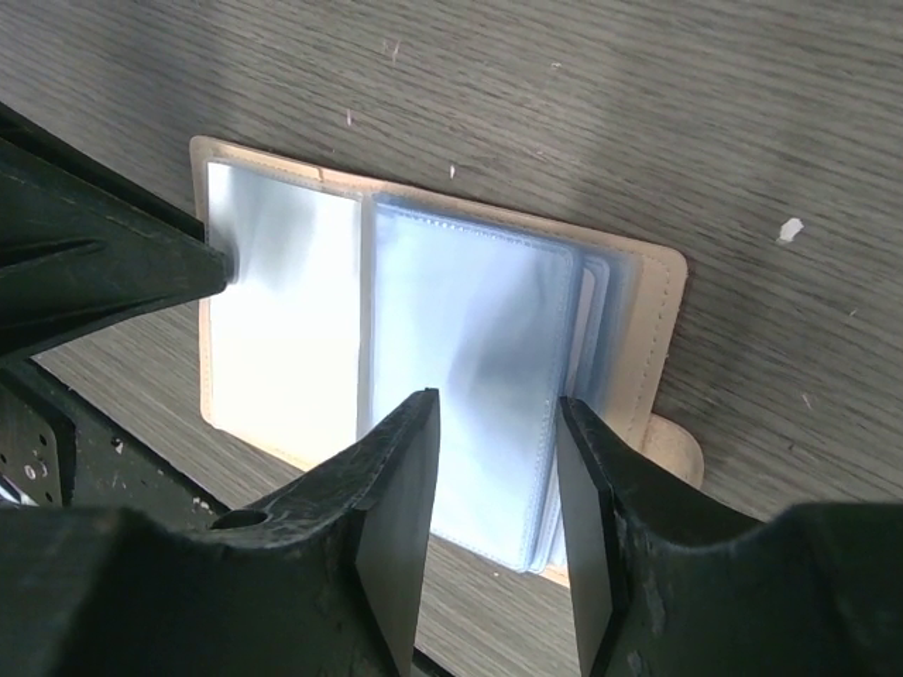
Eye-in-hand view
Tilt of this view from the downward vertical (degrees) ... 38
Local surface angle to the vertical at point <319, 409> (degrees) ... 89
